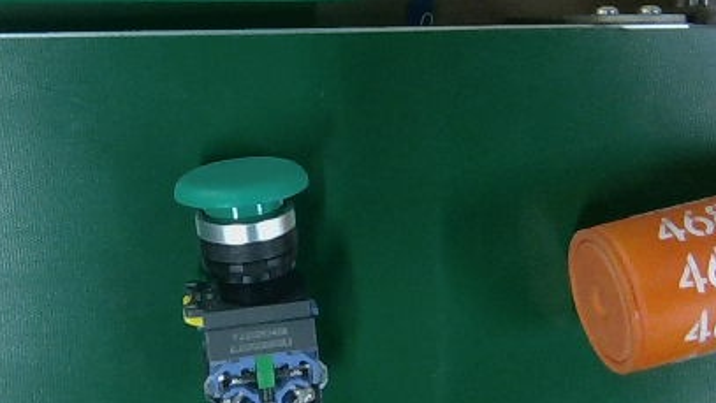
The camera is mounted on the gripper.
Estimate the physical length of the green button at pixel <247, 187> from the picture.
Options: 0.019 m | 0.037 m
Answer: 0.037 m
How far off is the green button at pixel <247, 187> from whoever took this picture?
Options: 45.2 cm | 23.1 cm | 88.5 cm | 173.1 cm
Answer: 23.1 cm
